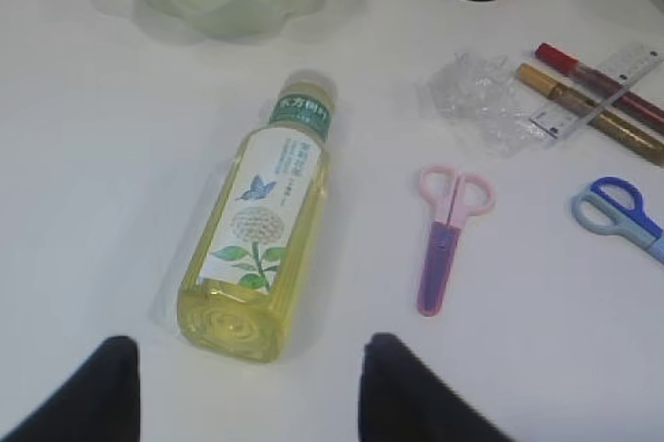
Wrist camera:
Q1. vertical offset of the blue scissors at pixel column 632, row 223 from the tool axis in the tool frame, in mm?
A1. The gripper should go 100 mm down.

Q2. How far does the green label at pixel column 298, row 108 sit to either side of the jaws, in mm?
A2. Approximately 35 mm to the right.

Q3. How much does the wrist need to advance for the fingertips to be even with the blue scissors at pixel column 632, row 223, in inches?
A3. Something like 12.4 in.

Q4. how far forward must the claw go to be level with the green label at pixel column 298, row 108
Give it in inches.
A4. 12.9 in along the approach axis.

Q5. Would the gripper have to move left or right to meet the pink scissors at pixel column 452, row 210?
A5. The answer is right.

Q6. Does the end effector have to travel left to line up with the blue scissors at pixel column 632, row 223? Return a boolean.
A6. False

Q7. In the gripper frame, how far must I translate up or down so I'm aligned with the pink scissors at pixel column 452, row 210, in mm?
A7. Move 92 mm down.

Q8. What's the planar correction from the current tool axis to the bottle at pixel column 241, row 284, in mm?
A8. It's 2 mm to the left and 84 mm down.

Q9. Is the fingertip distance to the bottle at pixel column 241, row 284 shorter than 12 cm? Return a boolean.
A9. False

